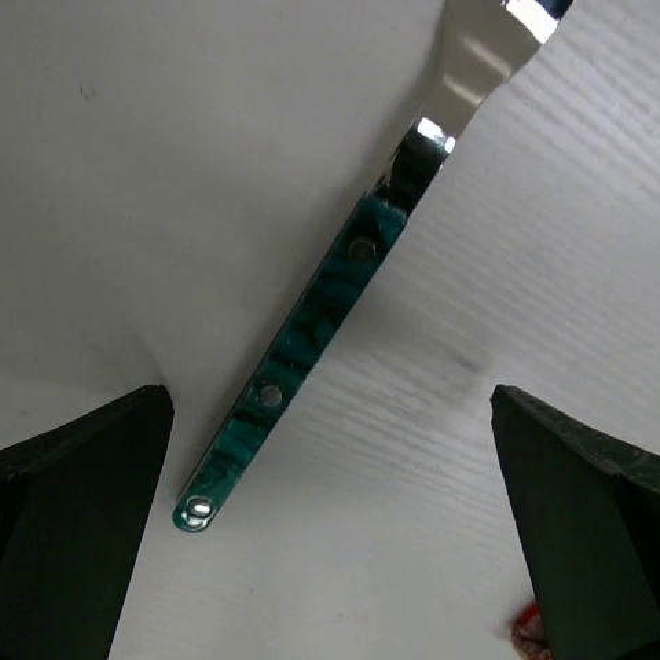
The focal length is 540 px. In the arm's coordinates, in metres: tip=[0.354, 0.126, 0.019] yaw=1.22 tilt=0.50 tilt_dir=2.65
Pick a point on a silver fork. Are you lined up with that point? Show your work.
Silver fork: pixel (491, 37)
Spot straight below the gripper: (328, 385)
Gap right in the picture: about 0.038 m
Gap up in the picture: about 0.087 m
Picture right, in the arm's axes = (cos(yaw), sin(yaw)) = (cos(1.22), sin(1.22)) = (0.344, 0.939)
Picture up, in the arm's axes = (-sin(yaw), cos(yaw)) = (-0.939, 0.344)
Move = gap right * picture right + gap up * picture up = 0.038 * (0.344, 0.939) + 0.087 * (-0.939, 0.344) = (-0.069, 0.066) m
Target = tip + move = (0.354, 0.126) + (-0.069, 0.066) = (0.285, 0.192) m
Length of the move = sqrt((-0.069)^2 + 0.066^2) = 0.095 m
Lined up (within 0.02 m)? 0.095 >= 0.02, so no
